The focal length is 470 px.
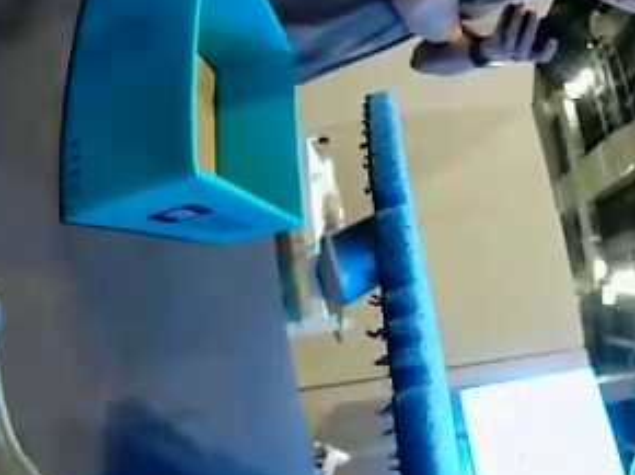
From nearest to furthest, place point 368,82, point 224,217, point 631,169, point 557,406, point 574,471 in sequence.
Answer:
point 224,217 → point 574,471 → point 557,406 → point 368,82 → point 631,169

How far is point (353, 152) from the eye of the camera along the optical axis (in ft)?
8.776

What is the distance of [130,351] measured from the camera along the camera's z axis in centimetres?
43.6

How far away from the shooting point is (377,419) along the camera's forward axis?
2144 mm

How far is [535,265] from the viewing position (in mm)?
2264

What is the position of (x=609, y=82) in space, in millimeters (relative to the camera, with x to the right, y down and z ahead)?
(3226, -2053, 4517)

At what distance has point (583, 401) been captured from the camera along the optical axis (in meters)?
1.728

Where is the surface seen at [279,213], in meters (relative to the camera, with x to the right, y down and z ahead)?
(-0.047, -0.030, 0.567)

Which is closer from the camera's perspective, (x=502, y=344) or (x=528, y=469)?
(x=528, y=469)

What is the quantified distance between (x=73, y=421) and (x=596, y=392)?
2.104 metres

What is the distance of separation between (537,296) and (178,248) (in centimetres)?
211.6

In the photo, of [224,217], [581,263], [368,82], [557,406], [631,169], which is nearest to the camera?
[224,217]

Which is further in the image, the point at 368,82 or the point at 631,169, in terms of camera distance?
the point at 631,169

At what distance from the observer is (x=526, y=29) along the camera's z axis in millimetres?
636

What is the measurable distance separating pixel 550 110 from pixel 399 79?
4096mm

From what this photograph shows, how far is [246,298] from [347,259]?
1.149 meters

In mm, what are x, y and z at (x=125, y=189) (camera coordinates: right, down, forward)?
(-156, -45, 352)

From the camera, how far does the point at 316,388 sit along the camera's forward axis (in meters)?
2.299

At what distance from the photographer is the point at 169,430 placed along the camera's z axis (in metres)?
0.464

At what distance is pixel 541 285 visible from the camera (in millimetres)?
2226

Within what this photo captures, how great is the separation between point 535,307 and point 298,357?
4.185 feet

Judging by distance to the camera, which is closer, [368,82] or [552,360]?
[552,360]

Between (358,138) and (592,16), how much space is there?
4297mm
